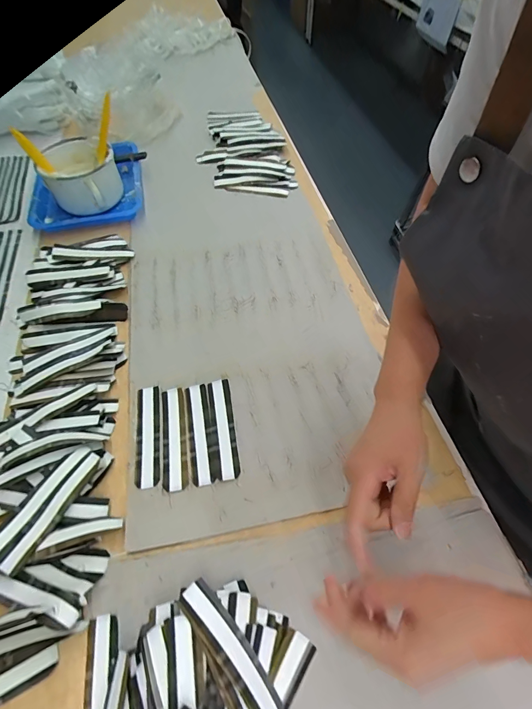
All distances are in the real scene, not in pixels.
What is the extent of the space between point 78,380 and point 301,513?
1.197 feet

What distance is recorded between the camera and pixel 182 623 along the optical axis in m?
0.34

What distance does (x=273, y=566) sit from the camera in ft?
1.31

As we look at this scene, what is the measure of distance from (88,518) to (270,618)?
231 mm

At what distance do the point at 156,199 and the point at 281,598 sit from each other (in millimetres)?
739

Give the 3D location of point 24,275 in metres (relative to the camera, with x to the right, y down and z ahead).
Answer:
(-0.420, -0.138, 0.631)

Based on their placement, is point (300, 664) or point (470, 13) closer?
point (300, 664)

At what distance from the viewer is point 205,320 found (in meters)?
0.59

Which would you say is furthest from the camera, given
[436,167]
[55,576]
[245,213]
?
[245,213]

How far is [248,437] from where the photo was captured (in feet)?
1.58

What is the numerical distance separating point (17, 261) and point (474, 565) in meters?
0.82

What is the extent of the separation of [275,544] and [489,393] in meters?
0.28

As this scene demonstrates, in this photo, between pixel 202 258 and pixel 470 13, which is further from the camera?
pixel 470 13

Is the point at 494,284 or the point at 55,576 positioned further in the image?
the point at 55,576

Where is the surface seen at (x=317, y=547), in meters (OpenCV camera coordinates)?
(0.057, 0.217, 0.407)

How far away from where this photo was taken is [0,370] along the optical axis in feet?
1.81

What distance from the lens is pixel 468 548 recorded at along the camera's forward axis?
1.302 feet

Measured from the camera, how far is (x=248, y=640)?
13.79 inches

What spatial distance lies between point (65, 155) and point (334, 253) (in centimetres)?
55.5

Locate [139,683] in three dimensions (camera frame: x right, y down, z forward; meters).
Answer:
(-0.113, 0.295, 0.324)

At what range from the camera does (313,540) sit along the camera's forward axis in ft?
1.35

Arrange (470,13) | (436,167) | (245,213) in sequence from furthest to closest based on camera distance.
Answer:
(470,13), (245,213), (436,167)

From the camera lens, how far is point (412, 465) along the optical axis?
1.004 ft
